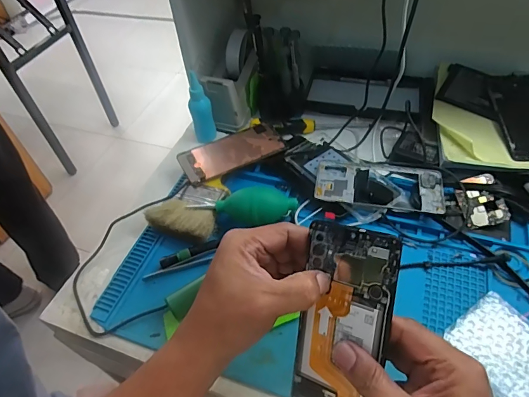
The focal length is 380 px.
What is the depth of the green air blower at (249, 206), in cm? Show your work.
Opposite edges: (188, 208), (282, 191)
True size ~ 12.3 cm
Size in pixels = sqrt((282 - 188)**2 + (208 - 191)**2) = 96 px
Depth = focal length * true size / size in pixels = 380 * 12.3 / 96 = 48.7 cm
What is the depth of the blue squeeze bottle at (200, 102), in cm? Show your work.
Opposite edges: (190, 71), (209, 142)
True size ~ 11.8 cm
Size in pixels = sqrt((209 - 190)**2 + (142 - 71)**2) = 73 px
Depth = focal length * true size / size in pixels = 380 * 11.8 / 73 = 61.4 cm
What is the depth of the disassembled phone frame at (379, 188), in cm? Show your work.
Opposite edges: (315, 180), (444, 195)
True size ~ 17.5 cm
Size in pixels = sqrt((444 - 315)**2 + (195 - 180)**2) = 130 px
Depth = focal length * true size / size in pixels = 380 * 17.5 / 130 = 51.2 cm
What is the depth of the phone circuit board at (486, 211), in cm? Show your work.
Opposite edges: (459, 208), (508, 208)
True size ~ 6.2 cm
Size in pixels = 508 - 459 = 49 px
Depth = focal length * true size / size in pixels = 380 * 6.2 / 49 = 48.1 cm
